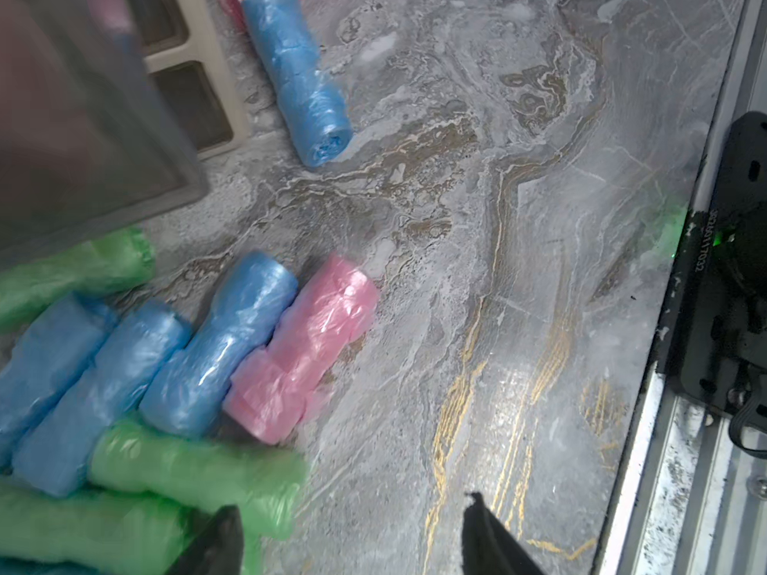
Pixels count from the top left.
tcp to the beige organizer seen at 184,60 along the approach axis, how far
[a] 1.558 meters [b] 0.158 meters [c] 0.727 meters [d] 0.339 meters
[b]
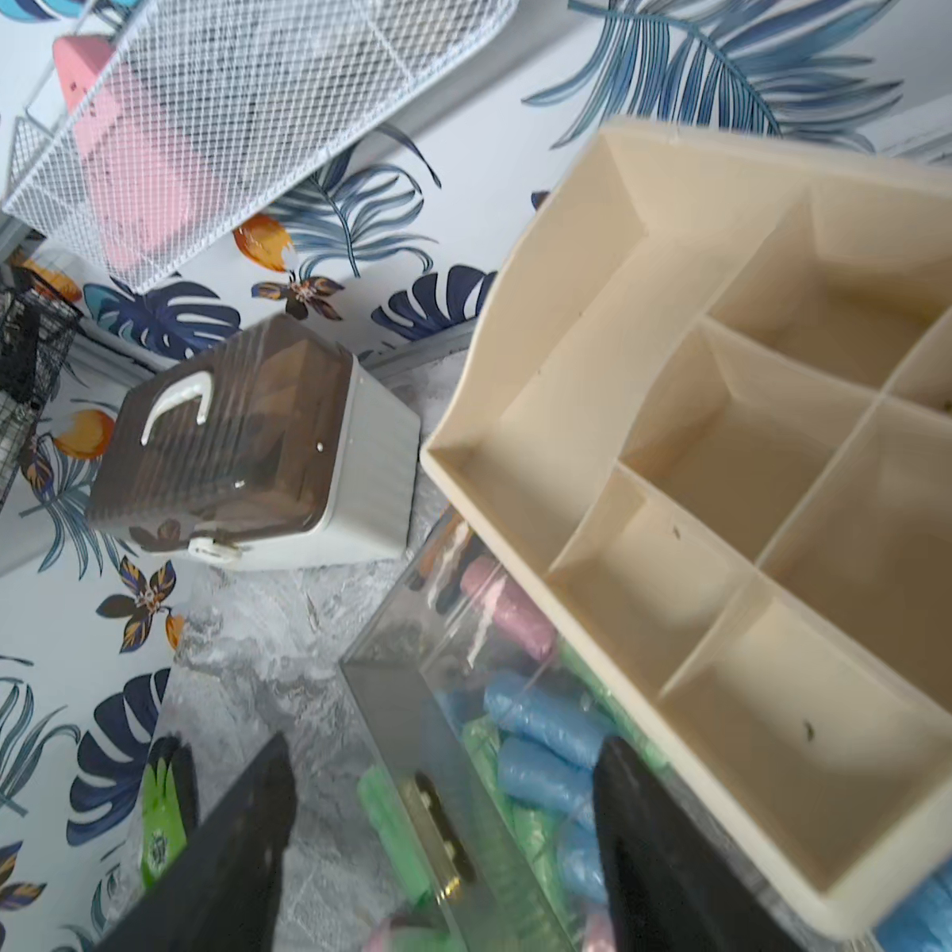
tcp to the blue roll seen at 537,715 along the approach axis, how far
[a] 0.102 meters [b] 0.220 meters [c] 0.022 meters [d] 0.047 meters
[b]
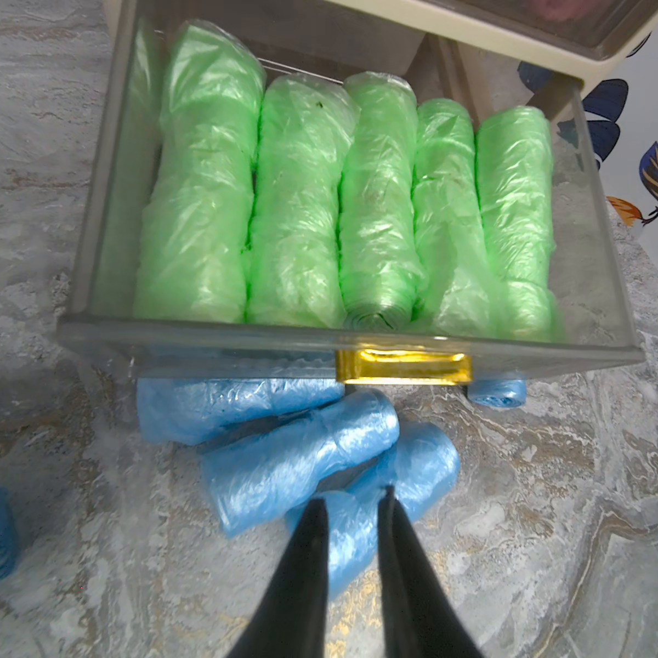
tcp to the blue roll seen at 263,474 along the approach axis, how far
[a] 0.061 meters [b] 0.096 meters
[a]
